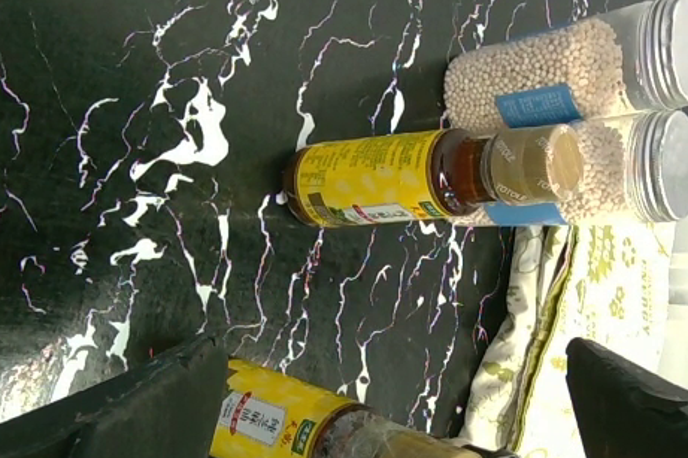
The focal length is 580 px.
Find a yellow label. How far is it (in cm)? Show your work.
Location: (360, 182)
Edges: (367, 137), (375, 223)
Span in pixels = √((375 - 367)² + (223 - 137)²) = 86 px
Physical span ≈ 3.9 cm
Distance = focal length × physical span / span in pixels = 580 × 3.9 / 86 = 26.3 cm
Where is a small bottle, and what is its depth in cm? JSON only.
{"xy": [287, 430], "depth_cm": 20.6}
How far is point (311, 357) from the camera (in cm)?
32.0
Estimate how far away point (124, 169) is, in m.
0.245
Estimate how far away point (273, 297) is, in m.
0.301
